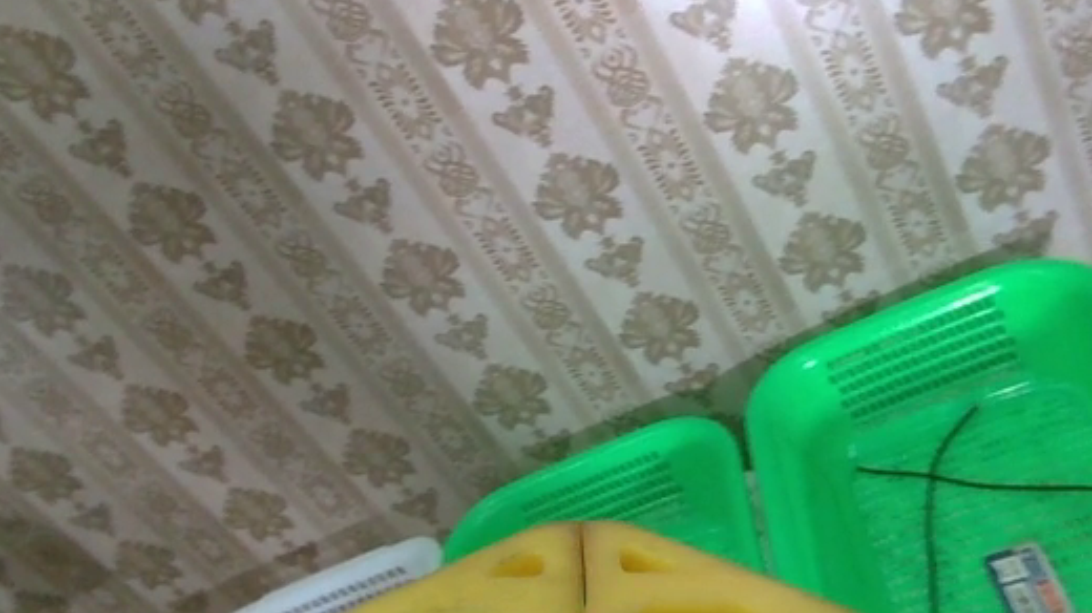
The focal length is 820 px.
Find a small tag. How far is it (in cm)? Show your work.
Pixel: (1036, 599)
Opposite edges: (1004, 599), (1055, 575)
Size in pixels = √((1055 − 1004)² + (599 − 575)²) = 56 px
Physical size ≈ 3.4 cm
Distance = focal length × physical size ÷ size in pixels = 820 × 3.4 ÷ 56 = 49.8 cm
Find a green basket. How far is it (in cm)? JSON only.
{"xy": [1082, 387], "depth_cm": 58.6}
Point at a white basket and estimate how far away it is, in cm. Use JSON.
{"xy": [299, 607], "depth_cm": 72.4}
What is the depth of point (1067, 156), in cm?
59.0
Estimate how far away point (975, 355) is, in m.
0.62
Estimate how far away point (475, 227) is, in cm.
62.3
